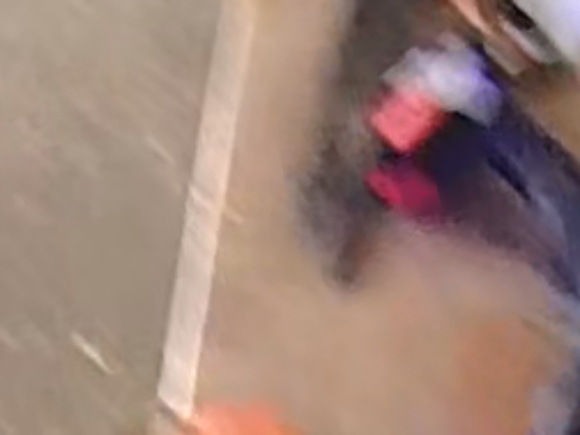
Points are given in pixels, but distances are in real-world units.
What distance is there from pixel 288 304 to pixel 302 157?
0.367ft

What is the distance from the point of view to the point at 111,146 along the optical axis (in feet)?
6.148

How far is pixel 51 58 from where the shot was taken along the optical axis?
6.535 feet

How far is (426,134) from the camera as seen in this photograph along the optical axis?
2.755ft

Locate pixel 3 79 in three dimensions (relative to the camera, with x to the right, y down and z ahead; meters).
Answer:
(-0.386, -0.187, 1.995)

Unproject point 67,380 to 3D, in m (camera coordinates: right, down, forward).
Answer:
(-0.251, 0.184, 1.697)

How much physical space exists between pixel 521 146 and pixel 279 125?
173 millimetres

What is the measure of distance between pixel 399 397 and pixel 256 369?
0.088 meters

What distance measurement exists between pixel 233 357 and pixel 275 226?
0.301 ft

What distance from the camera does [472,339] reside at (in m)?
0.817

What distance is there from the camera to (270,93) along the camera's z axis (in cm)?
97.2

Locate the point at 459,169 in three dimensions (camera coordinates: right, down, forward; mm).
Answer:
(99, -28, 851)

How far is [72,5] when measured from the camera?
204.2 centimetres

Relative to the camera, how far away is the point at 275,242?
893mm

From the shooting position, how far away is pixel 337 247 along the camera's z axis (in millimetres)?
877

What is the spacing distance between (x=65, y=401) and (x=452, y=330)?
93.2 cm

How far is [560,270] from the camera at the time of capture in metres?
0.812
